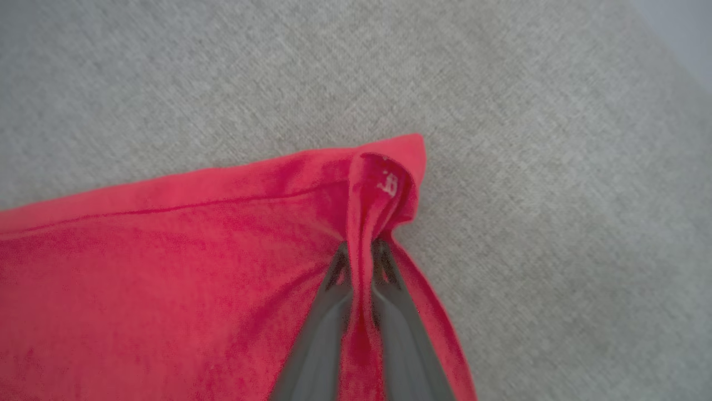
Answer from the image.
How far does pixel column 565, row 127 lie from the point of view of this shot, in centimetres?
Approx. 11.8 cm

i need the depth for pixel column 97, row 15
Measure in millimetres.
Approx. 103 mm

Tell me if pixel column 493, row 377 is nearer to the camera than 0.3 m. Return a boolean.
True

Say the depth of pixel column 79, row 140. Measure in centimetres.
Approx. 10.1 cm

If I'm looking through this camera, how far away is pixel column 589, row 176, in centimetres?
Approx. 11.8 cm

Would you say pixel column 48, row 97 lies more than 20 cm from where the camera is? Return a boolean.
False

